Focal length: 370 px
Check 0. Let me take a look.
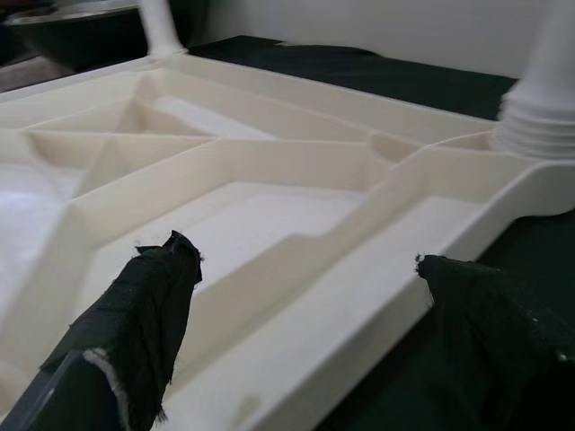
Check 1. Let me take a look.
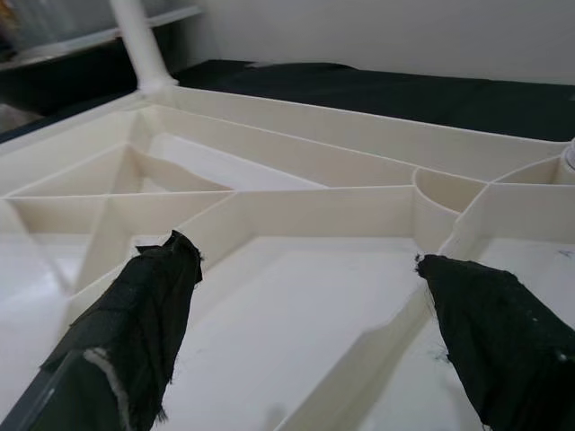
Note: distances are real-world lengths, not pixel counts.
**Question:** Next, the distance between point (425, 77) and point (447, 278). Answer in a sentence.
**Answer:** My estimate is 0.437 meters.

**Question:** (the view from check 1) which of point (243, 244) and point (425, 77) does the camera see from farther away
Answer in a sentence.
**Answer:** Point (425, 77) is farther.

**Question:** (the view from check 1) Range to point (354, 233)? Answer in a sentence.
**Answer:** It's 0.214 meters away.

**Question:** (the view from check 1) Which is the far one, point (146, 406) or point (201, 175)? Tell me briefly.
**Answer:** Point (201, 175), I'd say.

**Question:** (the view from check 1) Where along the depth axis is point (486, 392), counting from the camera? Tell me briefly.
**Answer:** Depth: 0.072 meters.

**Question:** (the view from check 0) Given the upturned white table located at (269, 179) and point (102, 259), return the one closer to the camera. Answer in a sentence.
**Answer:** That's point (102, 259).

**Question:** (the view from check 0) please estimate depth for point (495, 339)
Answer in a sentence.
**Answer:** That's 0.072 meters.

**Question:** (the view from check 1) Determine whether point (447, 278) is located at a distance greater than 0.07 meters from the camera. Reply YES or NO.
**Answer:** YES

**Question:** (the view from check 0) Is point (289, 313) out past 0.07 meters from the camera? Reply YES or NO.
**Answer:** YES

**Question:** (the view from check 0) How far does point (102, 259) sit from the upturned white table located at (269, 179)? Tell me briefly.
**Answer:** Best guess: 0.116 meters.

